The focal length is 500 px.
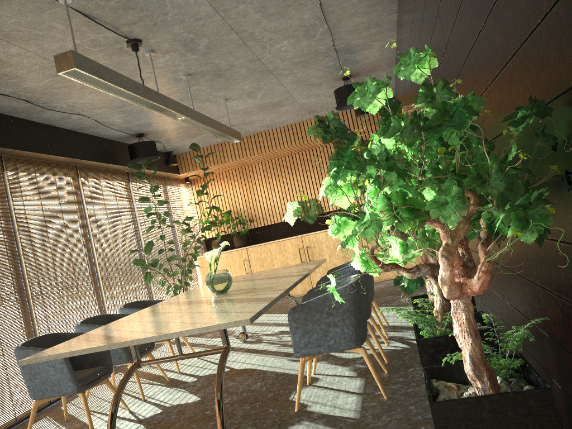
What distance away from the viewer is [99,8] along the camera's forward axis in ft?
13.0

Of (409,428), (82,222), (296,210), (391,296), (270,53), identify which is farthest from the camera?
(391,296)

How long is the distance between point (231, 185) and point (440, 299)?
9.50 meters

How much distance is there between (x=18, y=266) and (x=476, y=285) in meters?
5.81

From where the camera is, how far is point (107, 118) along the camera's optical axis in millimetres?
6906

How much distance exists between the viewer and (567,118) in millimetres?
1376

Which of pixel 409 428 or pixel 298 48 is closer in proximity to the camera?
pixel 409 428

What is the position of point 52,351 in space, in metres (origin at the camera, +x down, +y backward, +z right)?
(1.04, -3.78, -1.78)

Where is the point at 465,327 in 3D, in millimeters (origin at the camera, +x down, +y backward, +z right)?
(344, -1505, 544)

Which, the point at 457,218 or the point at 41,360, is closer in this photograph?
the point at 457,218

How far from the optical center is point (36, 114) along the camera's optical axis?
6092mm

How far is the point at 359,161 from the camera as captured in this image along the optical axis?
1.66 m

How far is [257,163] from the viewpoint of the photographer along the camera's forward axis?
11.3 metres

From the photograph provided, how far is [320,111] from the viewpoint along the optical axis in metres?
9.42

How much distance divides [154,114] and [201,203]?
4559 millimetres

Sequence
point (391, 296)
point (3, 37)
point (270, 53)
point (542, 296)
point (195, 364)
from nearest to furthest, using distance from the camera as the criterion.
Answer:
point (542, 296)
point (3, 37)
point (270, 53)
point (195, 364)
point (391, 296)

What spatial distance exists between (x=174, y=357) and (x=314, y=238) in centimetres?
647

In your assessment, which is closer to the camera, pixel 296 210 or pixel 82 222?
pixel 296 210

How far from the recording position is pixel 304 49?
5.89 meters

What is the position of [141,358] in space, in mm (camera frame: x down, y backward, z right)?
(1658, -5711, -1665)

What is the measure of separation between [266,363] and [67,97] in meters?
3.85

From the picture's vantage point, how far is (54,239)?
21.6 feet

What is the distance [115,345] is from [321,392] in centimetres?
183
